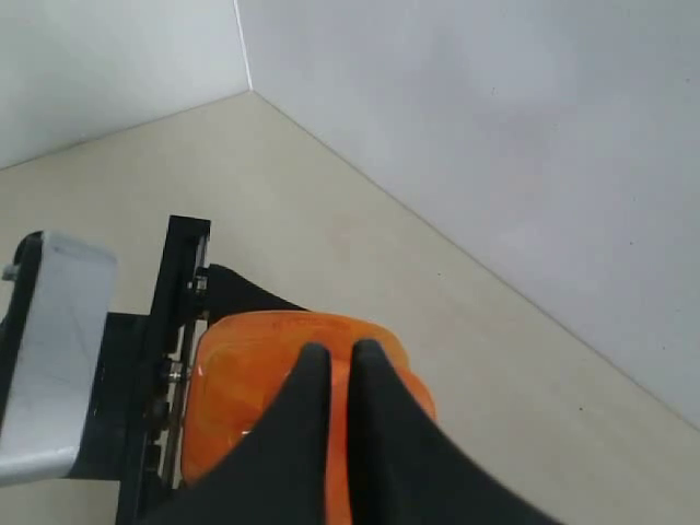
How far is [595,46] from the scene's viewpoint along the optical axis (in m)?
0.348

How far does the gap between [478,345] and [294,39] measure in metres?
0.462

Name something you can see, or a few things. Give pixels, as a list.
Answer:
- orange bottle [247, 371]

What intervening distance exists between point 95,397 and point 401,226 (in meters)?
0.401

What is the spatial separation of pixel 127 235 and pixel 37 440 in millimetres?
446

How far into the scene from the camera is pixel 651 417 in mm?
396

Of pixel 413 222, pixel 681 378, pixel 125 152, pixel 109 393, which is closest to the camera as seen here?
pixel 109 393

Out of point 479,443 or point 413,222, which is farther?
point 413,222

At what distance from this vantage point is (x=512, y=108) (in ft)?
1.411

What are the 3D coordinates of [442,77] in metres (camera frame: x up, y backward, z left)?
(0.147, -0.487, -0.084)

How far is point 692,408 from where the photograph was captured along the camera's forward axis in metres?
0.395

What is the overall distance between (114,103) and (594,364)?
0.699 m

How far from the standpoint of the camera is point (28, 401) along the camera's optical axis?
0.615 feet

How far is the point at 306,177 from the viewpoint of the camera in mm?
677

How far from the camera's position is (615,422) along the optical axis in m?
0.394

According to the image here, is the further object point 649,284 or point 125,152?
point 125,152

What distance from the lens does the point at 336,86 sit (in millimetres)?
656

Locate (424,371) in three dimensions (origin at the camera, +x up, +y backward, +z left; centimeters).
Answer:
(-10.6, -43.9, -6.2)
